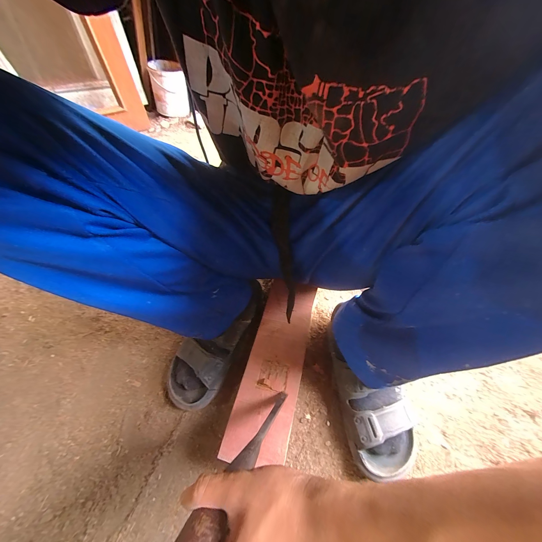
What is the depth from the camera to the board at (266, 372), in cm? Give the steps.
Opposite edges: (300, 286), (262, 465)
Real size across the line of sight ~ 33.0 cm
Size in pixels = sqrt((300 - 262)**2 + (465 - 286)**2) = 183 px
Focal length ~ 240 px
Depth = focal length * real size / size in pixels = 240 * 33.0 / 183 = 43.3 cm
